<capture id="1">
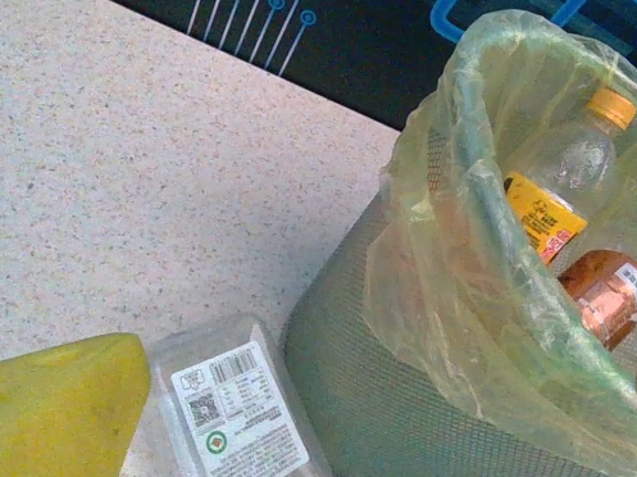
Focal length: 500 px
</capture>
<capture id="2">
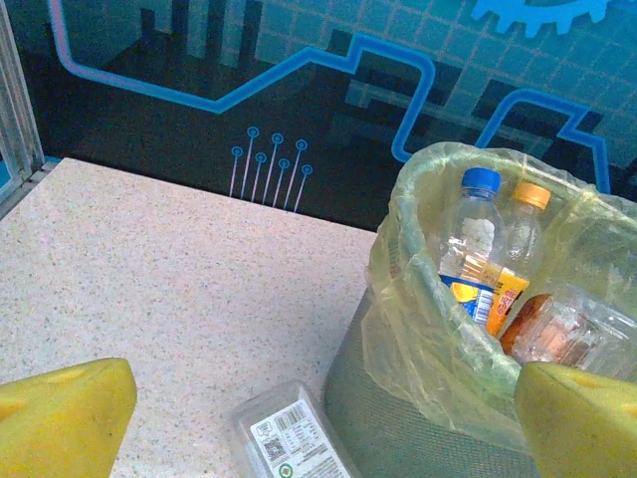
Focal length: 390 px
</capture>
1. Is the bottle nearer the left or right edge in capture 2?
Right.
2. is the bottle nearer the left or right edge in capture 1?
Right.
